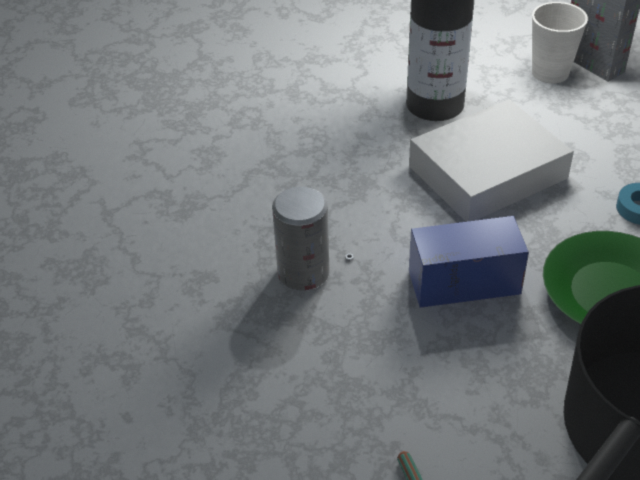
Q: Report the point-to-point distance between the cup located at [555, 44] and the box located at [489, 160].
A: About 26 centimetres
Q: Report the point-to-point distance between the surface at [548, 13] and the surface at [549, 175].
A: About 31 centimetres
Q: Report the point-to-point distance between the surface at [421, 284] and the can located at [301, 238].
A: About 15 centimetres
Q: Report the point-to-point distance between the surface at [512, 67] and the surface at [526, 164].
A: About 30 centimetres
